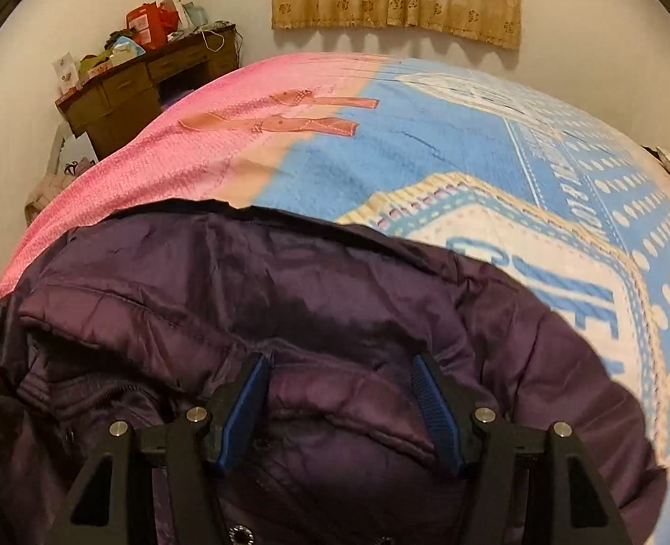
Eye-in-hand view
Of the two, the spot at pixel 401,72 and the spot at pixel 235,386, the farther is the spot at pixel 401,72.
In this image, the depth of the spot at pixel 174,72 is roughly 42.3 inches.
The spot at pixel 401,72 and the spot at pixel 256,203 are 21.6 inches apart.
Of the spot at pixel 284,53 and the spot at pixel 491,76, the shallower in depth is the spot at pixel 491,76.
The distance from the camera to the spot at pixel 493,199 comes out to 8.4 inches.
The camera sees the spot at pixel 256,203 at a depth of 8.8 inches.
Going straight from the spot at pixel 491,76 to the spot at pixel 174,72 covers 58.8 inches.
